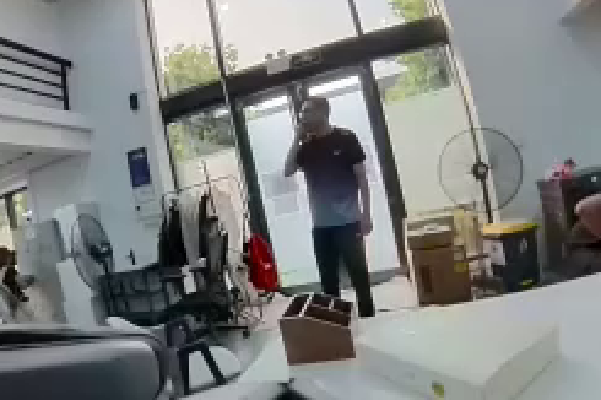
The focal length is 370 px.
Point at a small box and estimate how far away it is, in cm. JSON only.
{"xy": [317, 322], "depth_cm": 78.4}
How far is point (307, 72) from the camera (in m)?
3.961
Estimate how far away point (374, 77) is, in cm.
387.2
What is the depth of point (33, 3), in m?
4.006
